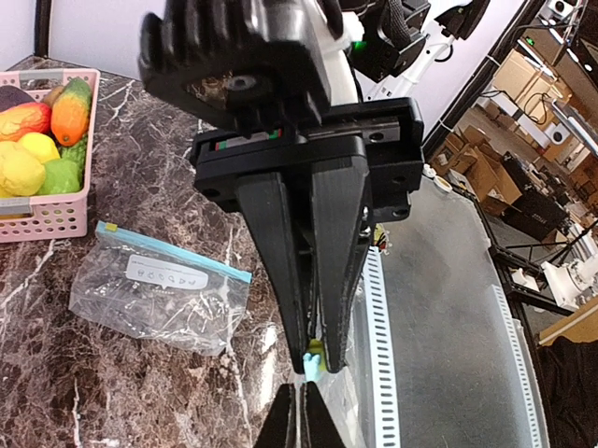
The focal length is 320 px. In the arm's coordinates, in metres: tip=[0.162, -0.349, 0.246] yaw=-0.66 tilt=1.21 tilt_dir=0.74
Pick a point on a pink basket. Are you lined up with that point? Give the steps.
Pink basket: at (59, 215)
Going straight down, the gripper lands at: (199, 440)
Offset right in the image: about -0.195 m
Offset up in the image: about 0.178 m
Image right, in the arm's axes = (cos(yaw), sin(yaw)) = (cos(-0.66), sin(-0.66)) = (0.790, -0.613)
Image up, in the arm's axes = (-sin(yaw), cos(yaw)) = (0.613, 0.790)
Move = offset right * image right + offset up * image up = -0.195 * (0.790, -0.613) + 0.178 * (0.613, 0.790) = (-0.045, 0.260) m
New position = tip + move = (0.162, -0.349) + (-0.045, 0.260) = (0.117, -0.089) m
Length of the move = sqrt((-0.045)^2 + 0.260^2) = 0.264 m
Lined up (within 0.02 m)? 0.264 >= 0.02, so no
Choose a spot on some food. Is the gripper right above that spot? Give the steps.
Food: at (71, 107)
Going straight down, the gripper lands at: (199, 440)
Offset right in the image: about -0.246 m
Offset up in the image: about 0.304 m
Image right, in the arm's axes = (cos(yaw), sin(yaw)) = (cos(-0.66), sin(-0.66)) = (0.790, -0.613)
Image up, in the arm's axes = (-sin(yaw), cos(yaw)) = (0.613, 0.790)
Move = offset right * image right + offset up * image up = -0.246 * (0.790, -0.613) + 0.304 * (0.613, 0.790) = (-0.008, 0.391) m
New position = tip + move = (0.162, -0.349) + (-0.008, 0.391) = (0.154, 0.042) m
Length of the move = sqrt((-0.008)^2 + 0.391^2) = 0.391 m
Lined up (within 0.02 m)? 0.391 >= 0.02, so no
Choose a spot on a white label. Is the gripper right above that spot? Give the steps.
White label: at (144, 270)
Going straight down, the gripper lands at: (199, 440)
Offset right in the image: about -0.085 m
Offset up in the image: about 0.155 m
Image right, in the arm's axes = (cos(yaw), sin(yaw)) = (cos(-0.66), sin(-0.66)) = (0.790, -0.613)
Image up, in the arm's axes = (-sin(yaw), cos(yaw)) = (0.613, 0.790)
Move = offset right * image right + offset up * image up = -0.085 * (0.790, -0.613) + 0.155 * (0.613, 0.790) = (0.028, 0.175) m
New position = tip + move = (0.162, -0.349) + (0.028, 0.175) = (0.190, -0.174) m
Length of the move = sqrt(0.028^2 + 0.175^2) = 0.177 m
Lined up (within 0.02 m)? 0.177 >= 0.02, so no
